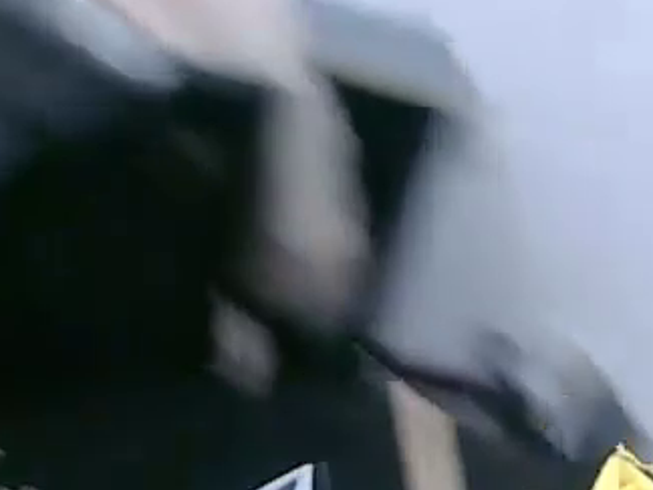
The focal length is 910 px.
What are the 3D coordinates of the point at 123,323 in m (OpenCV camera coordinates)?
(-0.123, 0.048, 0.565)

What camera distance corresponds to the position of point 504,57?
30.91 inches

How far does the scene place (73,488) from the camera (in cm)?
44.4

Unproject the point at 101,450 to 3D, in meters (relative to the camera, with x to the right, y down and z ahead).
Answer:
(-0.116, 0.107, 0.476)

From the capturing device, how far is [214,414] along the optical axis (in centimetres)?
53.3

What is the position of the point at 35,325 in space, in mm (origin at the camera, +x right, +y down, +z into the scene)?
(-168, 47, 541)

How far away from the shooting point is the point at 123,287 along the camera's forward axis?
1.838 ft

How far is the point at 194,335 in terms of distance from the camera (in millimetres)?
586

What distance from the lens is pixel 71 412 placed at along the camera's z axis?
1.640ft

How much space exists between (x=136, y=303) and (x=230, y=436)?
0.107 metres

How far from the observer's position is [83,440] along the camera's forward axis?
0.479 metres

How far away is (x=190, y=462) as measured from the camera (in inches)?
19.17

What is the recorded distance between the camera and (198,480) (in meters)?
0.474
